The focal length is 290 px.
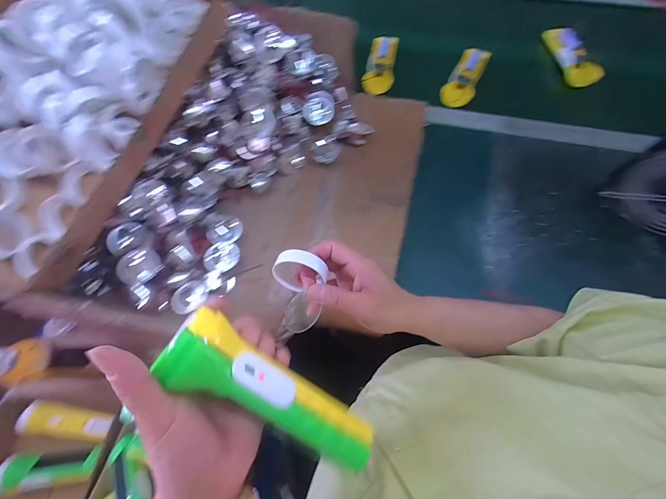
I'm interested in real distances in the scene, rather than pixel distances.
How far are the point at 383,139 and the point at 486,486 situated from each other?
0.489m

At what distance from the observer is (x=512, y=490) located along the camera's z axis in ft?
0.585

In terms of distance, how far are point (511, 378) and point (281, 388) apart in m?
0.187

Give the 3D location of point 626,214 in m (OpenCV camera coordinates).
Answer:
(0.470, -0.056, 0.463)

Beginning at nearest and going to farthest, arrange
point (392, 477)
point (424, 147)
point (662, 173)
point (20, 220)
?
point (392, 477) < point (20, 220) < point (662, 173) < point (424, 147)

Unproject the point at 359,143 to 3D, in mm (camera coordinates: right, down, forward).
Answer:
(49, -197, 532)

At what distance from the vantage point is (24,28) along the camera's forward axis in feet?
1.014

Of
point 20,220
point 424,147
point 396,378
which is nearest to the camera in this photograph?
point 396,378

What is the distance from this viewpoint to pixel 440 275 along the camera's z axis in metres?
0.706

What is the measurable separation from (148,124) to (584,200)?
67.3cm

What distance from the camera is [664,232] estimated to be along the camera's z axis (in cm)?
44.0

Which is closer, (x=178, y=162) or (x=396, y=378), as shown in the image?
(x=396, y=378)

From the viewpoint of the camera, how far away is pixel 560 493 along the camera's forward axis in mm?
163

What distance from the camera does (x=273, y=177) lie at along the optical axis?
504mm

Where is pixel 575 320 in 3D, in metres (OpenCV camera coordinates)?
(0.234, 0.068, 0.278)

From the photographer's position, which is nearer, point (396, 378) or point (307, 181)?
point (396, 378)

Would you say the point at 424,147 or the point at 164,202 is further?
the point at 424,147

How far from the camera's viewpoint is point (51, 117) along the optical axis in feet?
1.044

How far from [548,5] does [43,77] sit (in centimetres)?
89.6

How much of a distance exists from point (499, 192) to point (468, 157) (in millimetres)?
92

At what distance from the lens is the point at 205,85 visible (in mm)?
400

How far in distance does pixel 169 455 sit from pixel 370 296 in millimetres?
174

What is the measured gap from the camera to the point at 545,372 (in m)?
0.226
